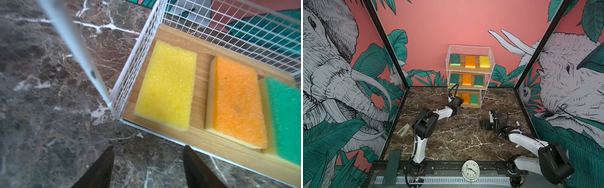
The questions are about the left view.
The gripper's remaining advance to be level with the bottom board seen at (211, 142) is 3.6 cm.
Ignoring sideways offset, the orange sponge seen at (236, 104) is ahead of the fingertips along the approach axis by 6.3 cm.
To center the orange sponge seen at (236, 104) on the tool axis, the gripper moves 12.8 cm to the right and 0.4 cm up.
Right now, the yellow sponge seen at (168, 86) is 8.2 cm from the gripper tips.
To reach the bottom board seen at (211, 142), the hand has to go right.
